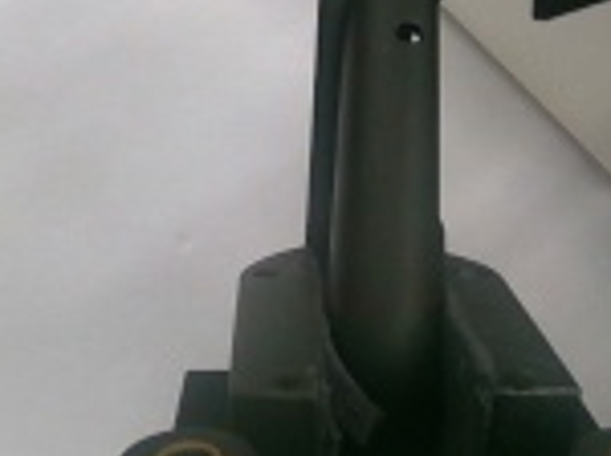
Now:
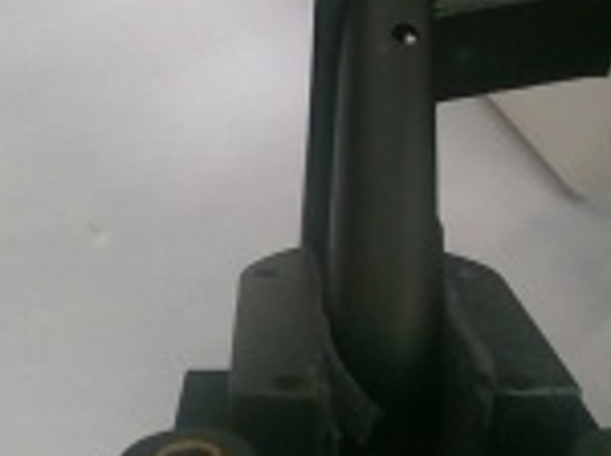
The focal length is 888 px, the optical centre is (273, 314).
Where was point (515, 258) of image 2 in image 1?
[549, 240]
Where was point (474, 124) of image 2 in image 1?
[501, 110]
